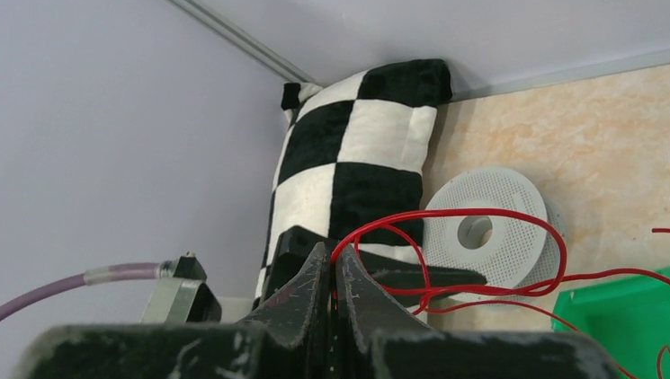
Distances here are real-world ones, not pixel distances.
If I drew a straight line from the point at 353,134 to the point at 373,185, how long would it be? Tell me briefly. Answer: About 10.6 centimeters.
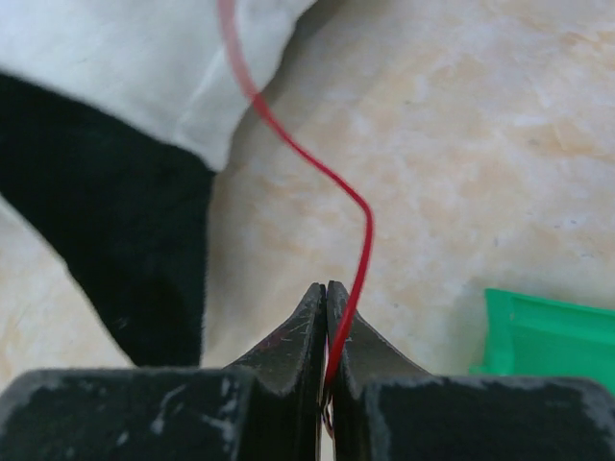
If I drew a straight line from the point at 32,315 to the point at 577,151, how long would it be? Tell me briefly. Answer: About 43.8 centimeters.
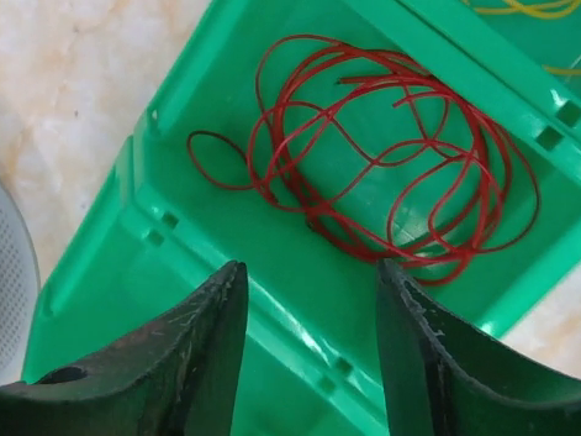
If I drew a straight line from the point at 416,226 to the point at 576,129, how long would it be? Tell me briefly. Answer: About 10.9 centimeters.
